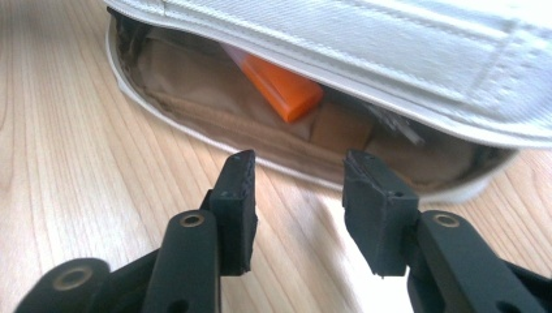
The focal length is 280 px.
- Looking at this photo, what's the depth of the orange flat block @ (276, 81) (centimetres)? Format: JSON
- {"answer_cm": 14.7}
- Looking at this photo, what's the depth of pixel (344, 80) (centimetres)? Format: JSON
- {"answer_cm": 10.2}
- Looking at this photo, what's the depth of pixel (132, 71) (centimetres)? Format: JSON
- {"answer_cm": 16.4}
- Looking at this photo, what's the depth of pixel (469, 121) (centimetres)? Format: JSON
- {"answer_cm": 9.2}
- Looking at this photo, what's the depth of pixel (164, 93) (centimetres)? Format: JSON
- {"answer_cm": 15.7}
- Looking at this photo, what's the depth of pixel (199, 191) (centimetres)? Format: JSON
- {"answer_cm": 14.3}
